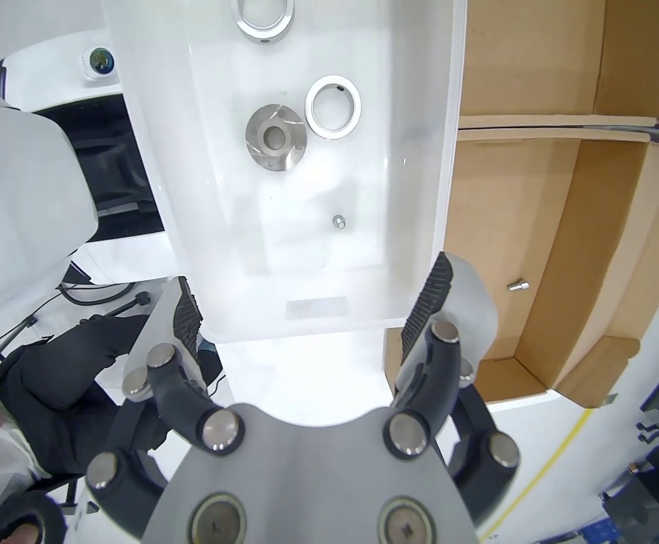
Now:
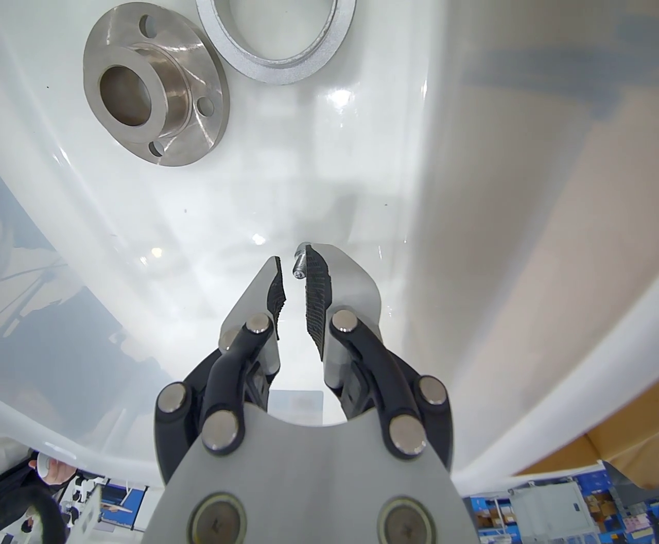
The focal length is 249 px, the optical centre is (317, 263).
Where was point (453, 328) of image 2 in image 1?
[410, 240]
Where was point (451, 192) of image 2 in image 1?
[401, 182]
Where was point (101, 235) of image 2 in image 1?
[214, 212]
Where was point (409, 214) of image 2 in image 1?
[384, 199]
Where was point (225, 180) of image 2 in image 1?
[296, 181]
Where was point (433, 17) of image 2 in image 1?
[388, 117]
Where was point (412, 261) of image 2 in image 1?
[388, 227]
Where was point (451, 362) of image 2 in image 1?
[411, 258]
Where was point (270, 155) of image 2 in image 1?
[320, 169]
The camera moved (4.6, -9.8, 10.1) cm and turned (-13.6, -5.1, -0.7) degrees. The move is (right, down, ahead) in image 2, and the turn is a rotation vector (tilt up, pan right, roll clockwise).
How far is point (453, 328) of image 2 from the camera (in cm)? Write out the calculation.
Match in image 1: (410, 240)
Lens distortion: small
Without the rotation = (410, 240) rotated by (13.6, 5.1, 0.7) degrees = (443, 177)
Parallax in y = 177 - 328 = -151 px
Pixels from centre = 177 - 263 = -86 px
Depth = (focal length * move down - pixels from centre * move ahead) / parallax = (249 * (-9.8) - (-86) * 10.1) / (-151) = (-2440.2 - (-868.6)) / (-151) = -1571.6 / (-151) = 10.4 cm
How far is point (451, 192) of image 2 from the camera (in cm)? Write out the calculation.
Match in image 1: (401, 182)
Lens distortion: small
Without the rotation = (401, 182) rotated by (13.6, 5.1, 0.7) degrees = (440, 106)
Parallax in y = 106 - 192 = -86 px
Pixels from centre = 106 - 263 = -157 px
Depth = (focal length * move down - pixels from centre * move ahead) / parallax = (249 * (-9.8) - (-157) * 10.1) / (-86) = (-2440.2 - (-1585.7)) / (-86) = -854.5 / (-86) = 9.9 cm
